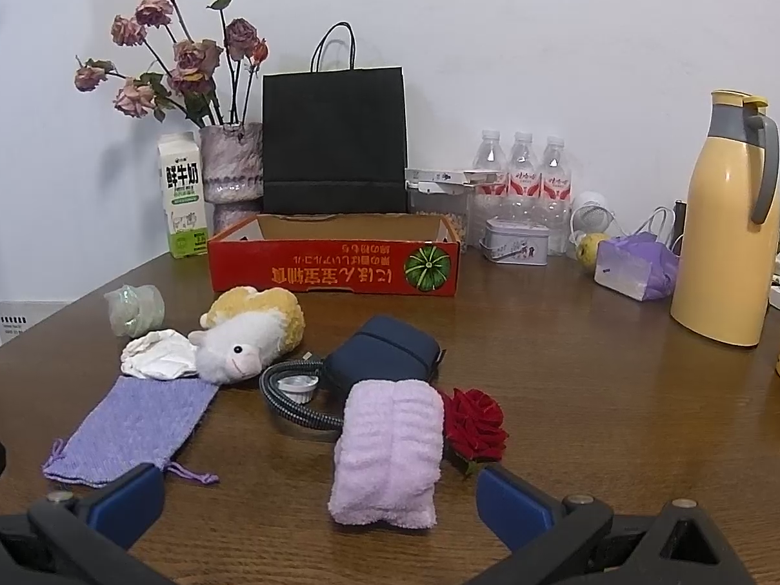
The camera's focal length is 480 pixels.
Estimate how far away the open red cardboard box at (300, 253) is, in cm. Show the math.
Real size ≈ 32.5 cm
Opposite edges: (208, 252), (459, 256)
Size in pixels = √((459 - 208)² + (256 - 252)²) = 251 px
Depth = focal length × real size / size in pixels = 480 × 32.5 / 251 = 62.2 cm
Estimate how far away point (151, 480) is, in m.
0.118
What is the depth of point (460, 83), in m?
0.764
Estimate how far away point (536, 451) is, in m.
0.304
